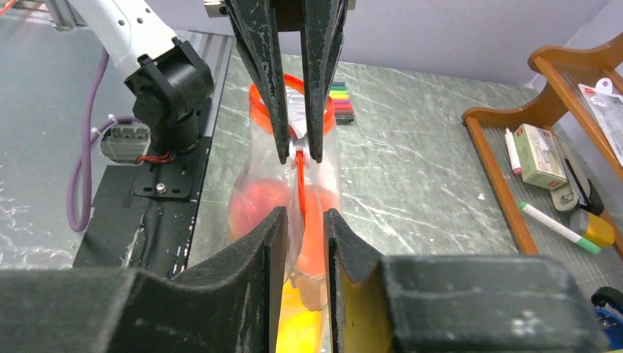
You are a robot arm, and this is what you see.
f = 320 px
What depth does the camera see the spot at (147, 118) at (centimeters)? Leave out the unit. 37.4
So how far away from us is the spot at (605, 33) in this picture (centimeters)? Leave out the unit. 61.0
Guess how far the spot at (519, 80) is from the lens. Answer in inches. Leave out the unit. 30.1
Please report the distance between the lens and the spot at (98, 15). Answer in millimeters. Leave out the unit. 320
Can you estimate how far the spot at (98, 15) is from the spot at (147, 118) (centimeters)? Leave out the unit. 11.1
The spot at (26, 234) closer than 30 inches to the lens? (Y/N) Y
